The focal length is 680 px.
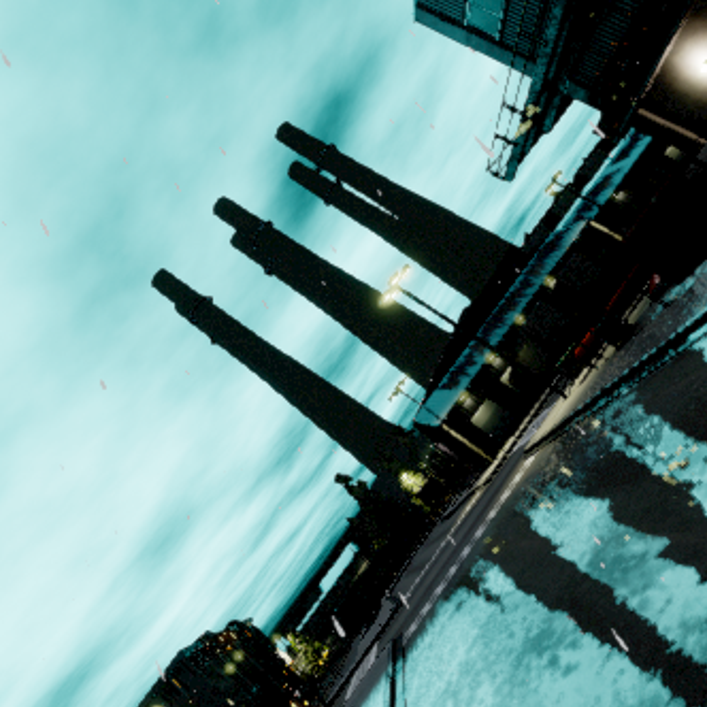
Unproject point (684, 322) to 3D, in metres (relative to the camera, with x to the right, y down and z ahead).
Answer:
(7.50, -0.78, 16.69)

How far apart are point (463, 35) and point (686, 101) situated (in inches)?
370

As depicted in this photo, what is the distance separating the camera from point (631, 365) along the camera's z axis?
20.3 m

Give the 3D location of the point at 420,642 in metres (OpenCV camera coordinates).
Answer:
(2.27, 10.36, 25.81)

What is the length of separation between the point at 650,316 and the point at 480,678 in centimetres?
1672

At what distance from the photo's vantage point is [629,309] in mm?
34621

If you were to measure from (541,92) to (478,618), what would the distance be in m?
19.3

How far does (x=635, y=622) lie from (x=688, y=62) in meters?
22.7

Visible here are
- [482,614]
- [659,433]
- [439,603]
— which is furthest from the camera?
[439,603]

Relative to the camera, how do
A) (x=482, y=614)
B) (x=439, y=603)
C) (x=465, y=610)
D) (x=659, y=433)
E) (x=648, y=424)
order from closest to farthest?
1. (x=659, y=433)
2. (x=648, y=424)
3. (x=482, y=614)
4. (x=465, y=610)
5. (x=439, y=603)

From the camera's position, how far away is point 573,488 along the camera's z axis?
17615 mm

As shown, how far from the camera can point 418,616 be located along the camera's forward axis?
3337 centimetres

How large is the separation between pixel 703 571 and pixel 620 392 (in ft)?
45.7

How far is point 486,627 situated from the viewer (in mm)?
16110

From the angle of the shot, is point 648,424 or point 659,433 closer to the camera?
point 659,433

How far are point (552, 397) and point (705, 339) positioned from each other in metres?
36.2

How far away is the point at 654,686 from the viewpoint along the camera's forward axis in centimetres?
678

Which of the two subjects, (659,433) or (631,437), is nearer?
(659,433)

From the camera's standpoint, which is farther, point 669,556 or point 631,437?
point 631,437

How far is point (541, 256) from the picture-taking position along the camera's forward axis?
6953 centimetres

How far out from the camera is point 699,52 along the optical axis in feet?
78.9

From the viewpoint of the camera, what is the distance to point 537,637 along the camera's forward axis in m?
11.6

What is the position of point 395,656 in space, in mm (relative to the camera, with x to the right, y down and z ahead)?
(1529, 12324, 29079)
